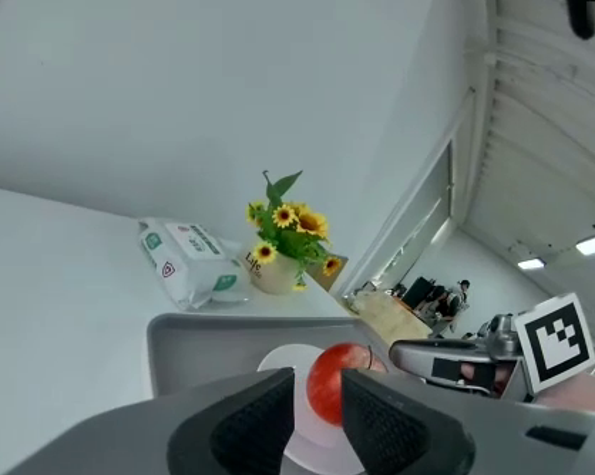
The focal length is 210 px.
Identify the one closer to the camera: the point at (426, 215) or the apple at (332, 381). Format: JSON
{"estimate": "apple at (332, 381)"}
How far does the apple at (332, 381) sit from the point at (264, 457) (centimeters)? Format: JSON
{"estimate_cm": 10.8}
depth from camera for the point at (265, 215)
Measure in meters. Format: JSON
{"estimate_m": 0.376}
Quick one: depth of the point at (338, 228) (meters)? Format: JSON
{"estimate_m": 1.137}
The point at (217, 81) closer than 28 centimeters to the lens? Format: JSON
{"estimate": false}
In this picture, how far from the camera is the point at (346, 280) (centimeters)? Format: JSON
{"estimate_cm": 164.5}
